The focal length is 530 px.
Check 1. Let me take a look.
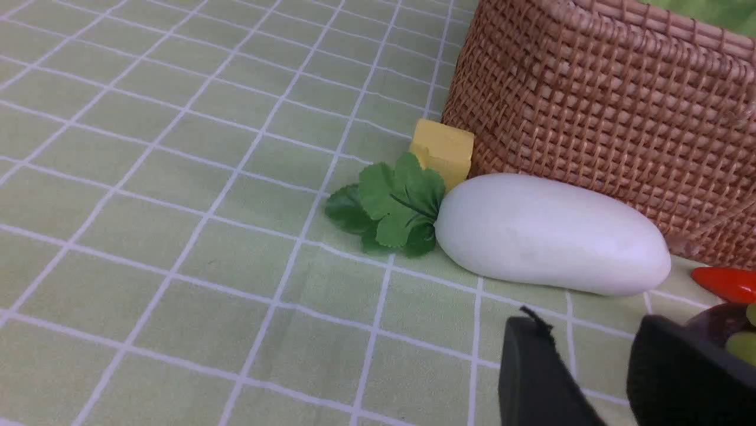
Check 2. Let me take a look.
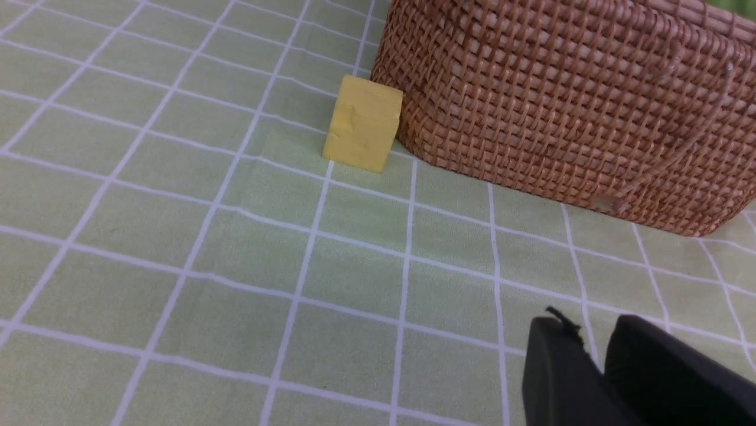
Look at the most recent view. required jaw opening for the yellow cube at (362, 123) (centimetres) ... 3.4
